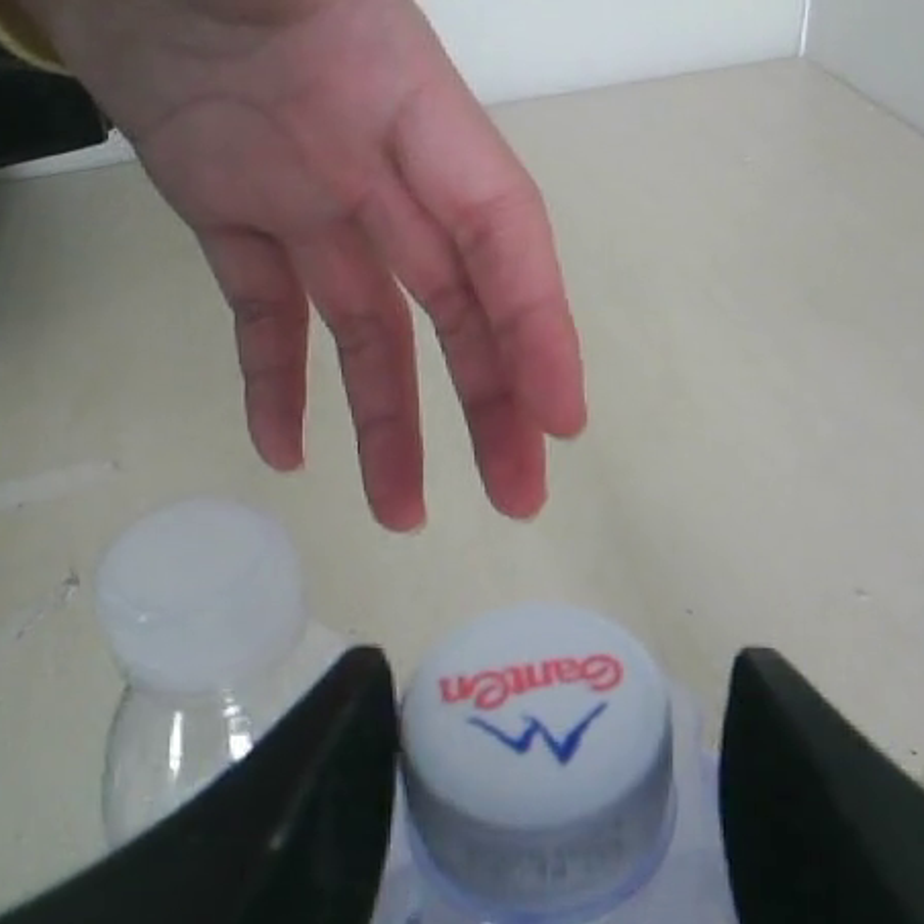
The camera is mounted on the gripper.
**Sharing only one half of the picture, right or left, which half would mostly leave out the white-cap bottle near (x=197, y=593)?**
right

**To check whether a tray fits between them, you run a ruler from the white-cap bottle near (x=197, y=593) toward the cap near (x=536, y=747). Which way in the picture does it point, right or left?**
right

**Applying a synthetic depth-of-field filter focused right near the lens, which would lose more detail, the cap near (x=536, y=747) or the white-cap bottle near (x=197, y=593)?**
the white-cap bottle

